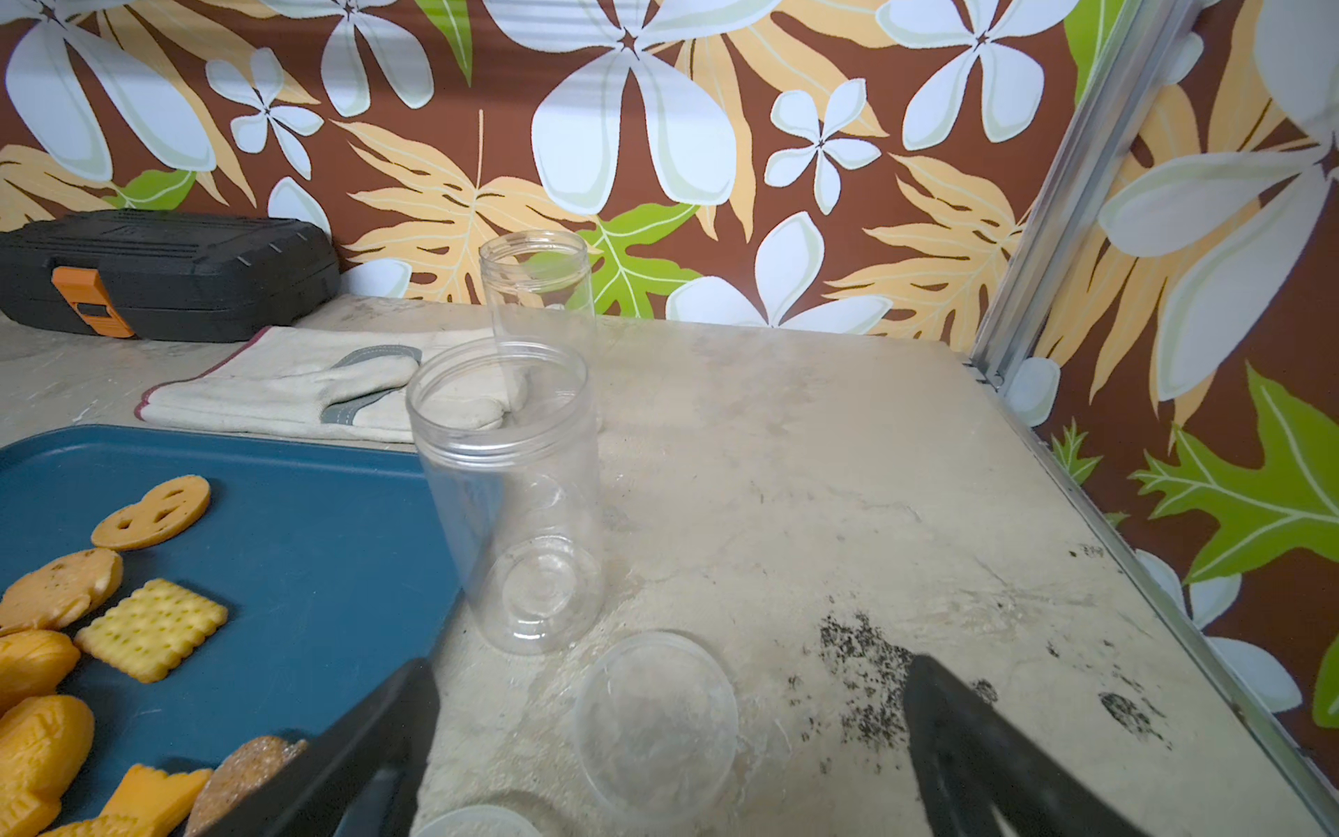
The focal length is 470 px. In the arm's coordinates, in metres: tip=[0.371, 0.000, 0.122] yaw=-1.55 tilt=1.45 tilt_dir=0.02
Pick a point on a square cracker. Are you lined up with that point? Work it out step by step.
Square cracker: at (146, 635)
Going straight down, the gripper lands: below the image
Gap right in the image ≈ -0.218 m
Gap up in the image ≈ 0.066 m
Image right, in the arm's axes = (cos(yaw), sin(yaw)) = (cos(-1.55), sin(-1.55)) = (0.021, -1.000)
Image up, in the arm's axes = (-sin(yaw), cos(yaw)) = (1.000, 0.021)
Move = gap right × image right + gap up × image up = -0.218 × (0.021, -1.000) + 0.066 × (1.000, 0.021) = (0.061, 0.219) m
Goal = tip + move = (0.371, 0.000) + (0.061, 0.219) = (0.432, 0.219) m
Length of the move = √(0.061² + 0.219²) = 0.227 m
Lined up (within 0.02 m)? 0.227 ≥ 0.02, so no
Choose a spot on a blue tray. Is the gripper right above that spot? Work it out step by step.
Blue tray: at (314, 547)
Going straight down, the gripper lands: below the image
Gap right in the image ≈ -0.183 m
Gap up in the image ≈ 0.118 m
Image right, in the arm's axes = (cos(yaw), sin(yaw)) = (cos(-1.55), sin(-1.55)) = (0.021, -1.000)
Image up, in the arm's axes = (-sin(yaw), cos(yaw)) = (1.000, 0.021)
Move = gap right × image right + gap up × image up = -0.183 × (0.021, -1.000) + 0.118 × (1.000, 0.021) = (0.114, 0.185) m
Goal = tip + move = (0.371, 0.000) + (0.114, 0.185) = (0.485, 0.185) m
Length of the move = √(0.114² + 0.185²) = 0.217 m
Lined up (within 0.02 m)? 0.217 ≥ 0.02, so no
